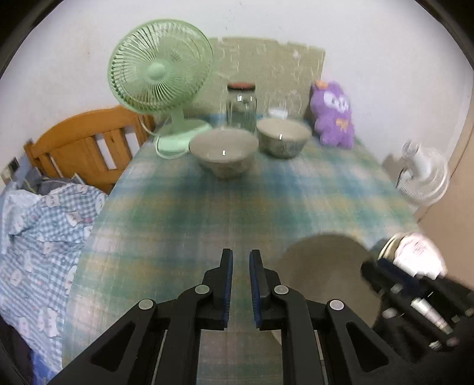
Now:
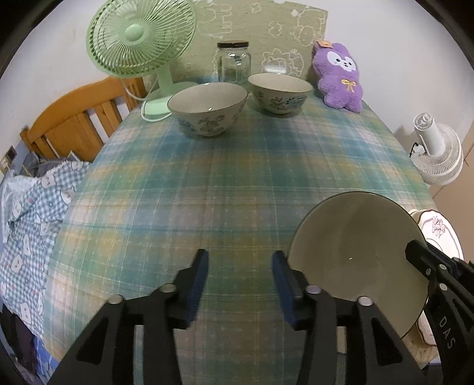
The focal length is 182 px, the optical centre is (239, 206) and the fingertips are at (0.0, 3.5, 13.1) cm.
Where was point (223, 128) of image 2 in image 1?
[238, 173]
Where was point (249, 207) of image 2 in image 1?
[264, 243]
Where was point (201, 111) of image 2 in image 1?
[222, 160]
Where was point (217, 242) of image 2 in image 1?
[240, 271]
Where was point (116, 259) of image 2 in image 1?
[148, 286]
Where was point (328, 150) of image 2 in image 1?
[325, 190]
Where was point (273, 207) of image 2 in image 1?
[282, 242]
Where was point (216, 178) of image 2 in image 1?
[235, 217]
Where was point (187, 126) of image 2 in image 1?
[207, 170]
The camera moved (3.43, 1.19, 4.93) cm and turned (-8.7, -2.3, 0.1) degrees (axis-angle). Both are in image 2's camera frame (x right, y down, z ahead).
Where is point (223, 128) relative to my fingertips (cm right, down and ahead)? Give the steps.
Same point in image 1: (238, 173)
Lens distortion: too large to triangulate
Estimated depth ≈ 24.9 cm
Right of the camera ≈ -2.2 cm
Down from the camera ≈ -11.5 cm
From the fingertips = (right, down, depth) − fingertips = (-2.2, -11.5, 24.9) − (0.0, 3.5, 13.1) = (-2.2, -15.0, 11.8) cm
Between the fingers? no
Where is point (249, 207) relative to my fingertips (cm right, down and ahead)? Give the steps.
Same point in image 1: (264, 243)
Lens distortion: small
With the camera's turn undone = (264, 243) rotated by (8.7, 2.3, -0.1) degrees = (271, 215)
Shift in x = 271 − 249 = 22 px
Pixels from centre = 271 − 239 = 32 px
Depth = (focal length × move right − pixels from centre × move ahead) / shift = (182 × 3.43 − 32 × 4.93) / 22 = (624.26 − 157.76) / 22 = 466.5 / 22 = 21.2 cm
Right of the camera = (x − centre x) × depth / focal length = (249 − 239) × 21.2 / 182 = 1.2 cm
Down from the camera = (y − centre y) × depth / focal length = (207 − 206) × 21.2 / 182 = 0.1 cm
From the fingertips = (right, down, depth) − fingertips = (1.2, 0.1, 21.2) − (0.0, 3.5, 13.1) = (1.2, -3.4, 8.1) cm
Between the fingers? no
